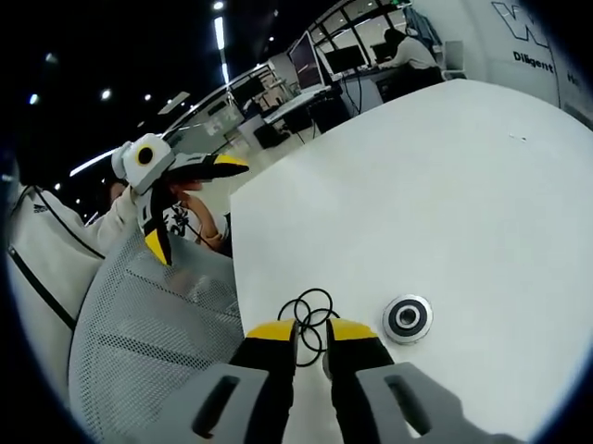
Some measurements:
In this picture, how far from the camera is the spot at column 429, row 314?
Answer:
11.8 centimetres
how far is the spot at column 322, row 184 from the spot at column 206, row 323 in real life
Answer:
29.3 centimetres
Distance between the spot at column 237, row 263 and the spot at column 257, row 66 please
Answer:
608.8 centimetres
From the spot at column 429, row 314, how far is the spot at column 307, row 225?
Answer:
20.6 centimetres
